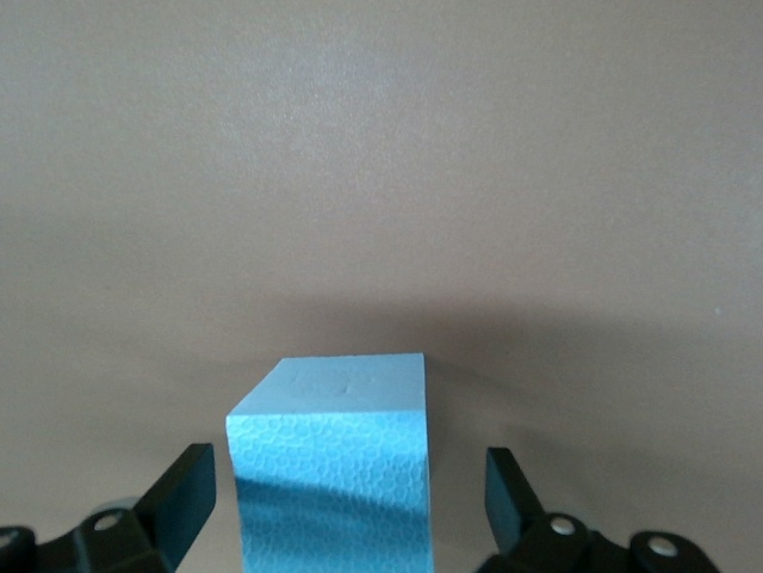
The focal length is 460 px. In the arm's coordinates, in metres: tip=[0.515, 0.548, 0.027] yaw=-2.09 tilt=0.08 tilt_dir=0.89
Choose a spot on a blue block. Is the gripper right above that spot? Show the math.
Blue block: pixel (327, 438)
Where the gripper would land: (354, 456)
Offset right in the image ≈ -0.003 m
Offset up in the image ≈ 0.021 m
Image right, in the arm's axes = (cos(yaw), sin(yaw)) = (cos(-2.09), sin(-2.09)) = (-0.496, -0.868)
Image up, in the arm's axes = (-sin(yaw), cos(yaw)) = (0.868, -0.496)
Move = offset right · image right + offset up · image up = -0.003 · (-0.496, -0.868) + 0.021 · (0.868, -0.496) = (0.020, -0.008) m
New position = tip + move = (0.515, 0.548) + (0.020, -0.008) = (0.535, 0.540) m
Distance to move = √(0.020² + (-0.008)²) = 0.022 m
Lined up (within 0.02 m)? 0.022 ≥ 0.02, so no
